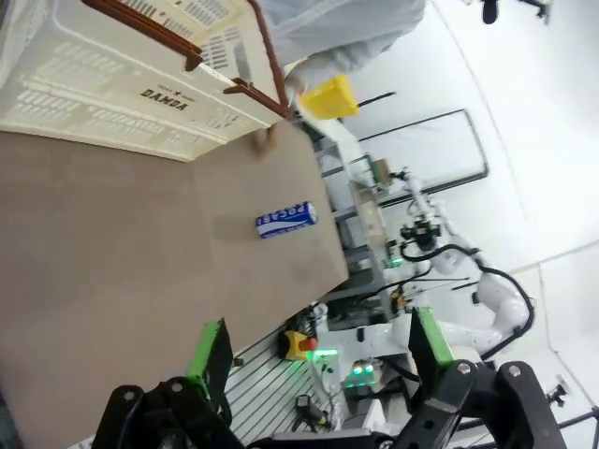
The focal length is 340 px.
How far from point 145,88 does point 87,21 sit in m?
0.124

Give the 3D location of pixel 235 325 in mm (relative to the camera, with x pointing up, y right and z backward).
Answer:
(-167, -114, -574)

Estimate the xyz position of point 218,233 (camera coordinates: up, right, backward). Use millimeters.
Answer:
(-6, -149, -608)

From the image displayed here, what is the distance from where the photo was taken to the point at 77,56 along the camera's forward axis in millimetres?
216

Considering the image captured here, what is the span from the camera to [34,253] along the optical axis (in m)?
0.278

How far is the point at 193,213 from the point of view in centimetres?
55.4

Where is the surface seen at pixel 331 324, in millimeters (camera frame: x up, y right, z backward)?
(-860, 288, -3013)

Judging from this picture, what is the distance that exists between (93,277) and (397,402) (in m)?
4.104

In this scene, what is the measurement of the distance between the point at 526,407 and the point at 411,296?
3.344 m

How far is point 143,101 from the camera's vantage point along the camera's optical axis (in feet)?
1.083

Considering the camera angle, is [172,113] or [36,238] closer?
[36,238]

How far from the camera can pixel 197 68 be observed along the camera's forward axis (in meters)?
0.308

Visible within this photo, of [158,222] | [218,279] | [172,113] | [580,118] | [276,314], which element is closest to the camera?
[172,113]

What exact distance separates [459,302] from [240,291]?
370.7 cm

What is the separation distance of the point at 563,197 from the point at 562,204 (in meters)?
0.095

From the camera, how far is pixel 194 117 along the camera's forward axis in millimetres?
414

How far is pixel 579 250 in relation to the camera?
138.77 inches

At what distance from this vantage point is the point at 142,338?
386 millimetres

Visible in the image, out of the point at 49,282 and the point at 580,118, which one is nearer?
the point at 49,282

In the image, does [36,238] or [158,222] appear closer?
[36,238]

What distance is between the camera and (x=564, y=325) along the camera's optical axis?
3.610 metres

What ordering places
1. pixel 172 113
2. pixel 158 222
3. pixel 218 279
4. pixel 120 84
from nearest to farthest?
pixel 120 84, pixel 172 113, pixel 158 222, pixel 218 279

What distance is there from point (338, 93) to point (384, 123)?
135.53 inches
